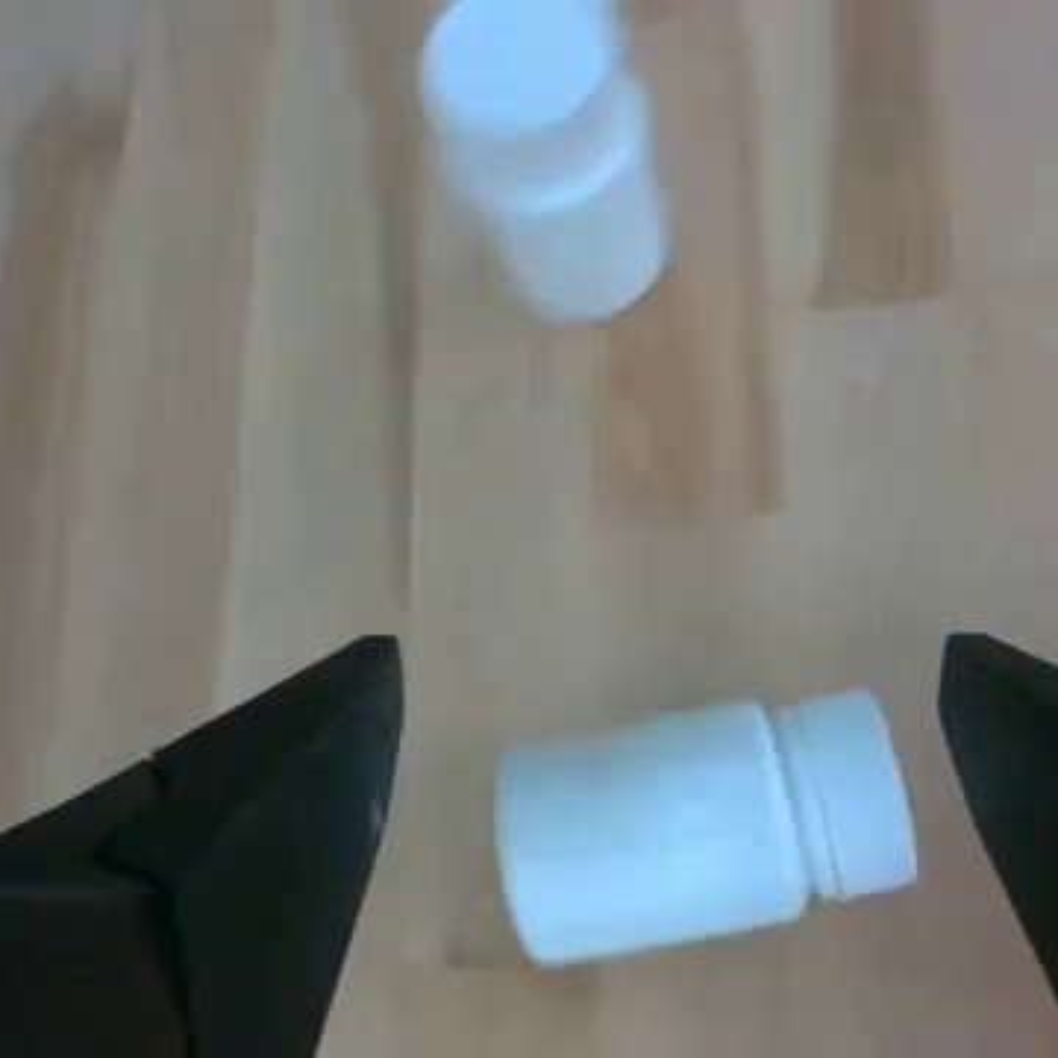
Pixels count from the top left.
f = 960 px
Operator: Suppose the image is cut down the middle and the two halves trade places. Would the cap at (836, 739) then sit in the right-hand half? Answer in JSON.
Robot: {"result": "no"}
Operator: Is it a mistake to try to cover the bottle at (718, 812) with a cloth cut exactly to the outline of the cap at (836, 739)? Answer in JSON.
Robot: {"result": "yes"}
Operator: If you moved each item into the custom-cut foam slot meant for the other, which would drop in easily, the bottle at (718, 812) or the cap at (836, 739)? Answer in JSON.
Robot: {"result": "the cap"}
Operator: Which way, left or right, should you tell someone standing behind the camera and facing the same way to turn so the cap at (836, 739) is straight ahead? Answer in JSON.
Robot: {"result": "right"}
